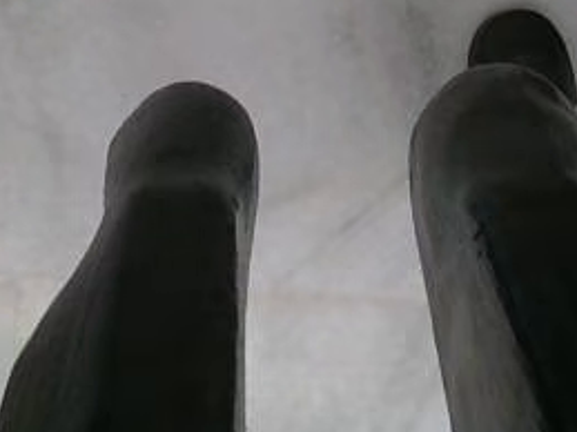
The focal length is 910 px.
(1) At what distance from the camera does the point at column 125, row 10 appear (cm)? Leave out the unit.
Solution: 58
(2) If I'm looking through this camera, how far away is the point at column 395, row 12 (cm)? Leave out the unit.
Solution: 57
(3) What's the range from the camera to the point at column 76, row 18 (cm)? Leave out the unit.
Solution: 59
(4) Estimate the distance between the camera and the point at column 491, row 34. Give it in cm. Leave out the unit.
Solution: 56
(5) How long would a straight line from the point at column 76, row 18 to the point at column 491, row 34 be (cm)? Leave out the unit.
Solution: 27
